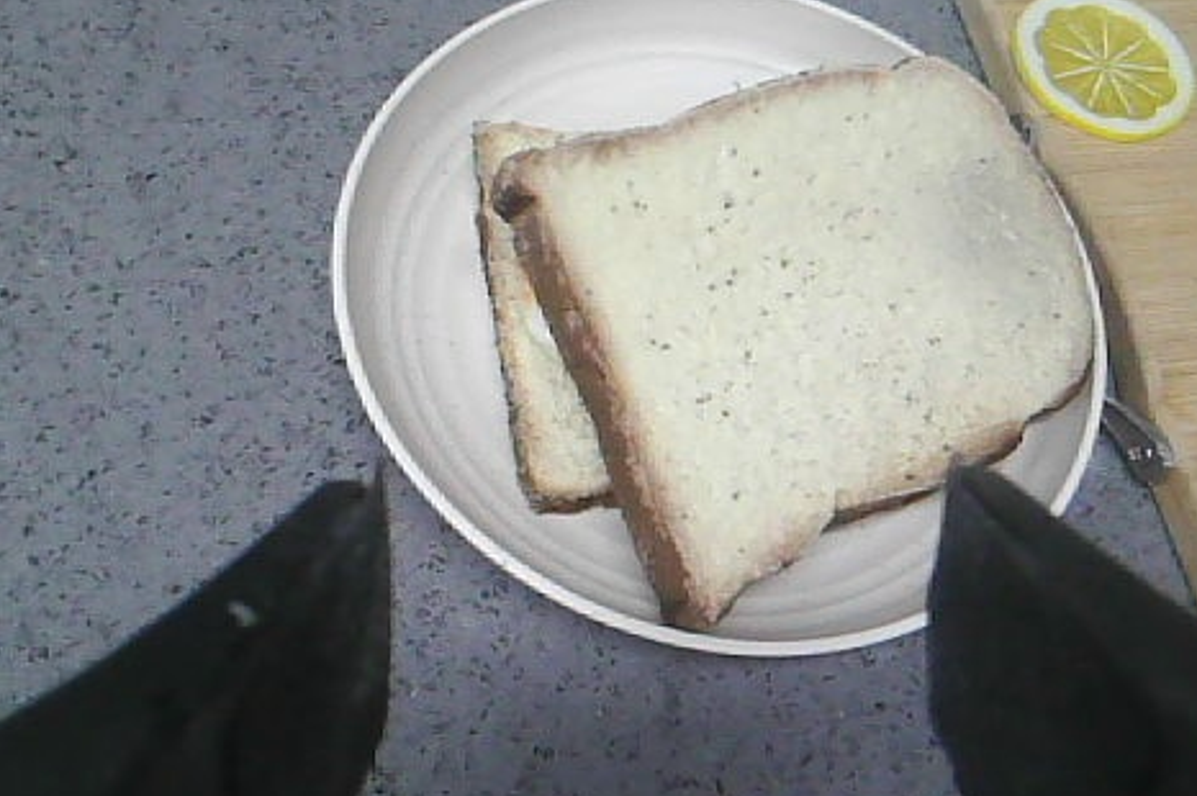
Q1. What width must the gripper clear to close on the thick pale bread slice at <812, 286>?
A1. It's about 104mm across.

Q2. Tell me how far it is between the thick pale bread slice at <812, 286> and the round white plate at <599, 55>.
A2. Straight line: 111mm.

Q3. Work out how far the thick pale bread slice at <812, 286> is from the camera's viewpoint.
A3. The camera is 301mm from the thick pale bread slice at <812, 286>.

